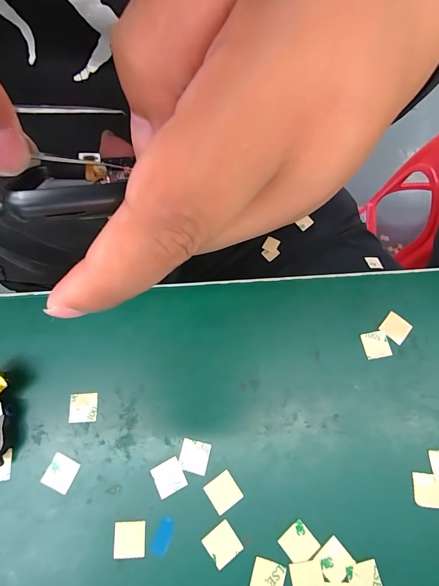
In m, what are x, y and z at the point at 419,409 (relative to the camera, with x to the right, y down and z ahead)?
(0.112, 0.065, 0.176)

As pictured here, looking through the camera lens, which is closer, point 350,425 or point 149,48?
point 149,48

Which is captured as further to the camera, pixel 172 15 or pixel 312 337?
pixel 312 337

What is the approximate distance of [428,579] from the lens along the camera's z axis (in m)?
0.151

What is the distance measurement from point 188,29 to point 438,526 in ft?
0.763

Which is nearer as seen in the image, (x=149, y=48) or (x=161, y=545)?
(x=149, y=48)

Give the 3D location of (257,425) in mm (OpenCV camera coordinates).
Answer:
(21, 74, 175)

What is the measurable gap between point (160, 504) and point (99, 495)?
3.2 centimetres

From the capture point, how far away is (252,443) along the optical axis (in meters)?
0.172

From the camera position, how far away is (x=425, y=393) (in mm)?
179

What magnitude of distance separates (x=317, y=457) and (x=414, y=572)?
0.065 m

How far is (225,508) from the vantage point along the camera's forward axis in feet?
0.532

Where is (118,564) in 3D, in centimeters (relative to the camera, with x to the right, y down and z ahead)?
(-5.0, 13.3, 15.5)

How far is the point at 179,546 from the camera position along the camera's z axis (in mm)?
157

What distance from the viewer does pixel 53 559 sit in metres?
0.156

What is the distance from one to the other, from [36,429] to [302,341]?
6.25 inches

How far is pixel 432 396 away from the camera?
0.586 ft

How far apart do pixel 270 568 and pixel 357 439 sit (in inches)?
3.00

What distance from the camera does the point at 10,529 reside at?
0.524 feet

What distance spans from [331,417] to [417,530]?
6.5cm

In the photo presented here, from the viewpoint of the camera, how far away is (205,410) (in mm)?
178
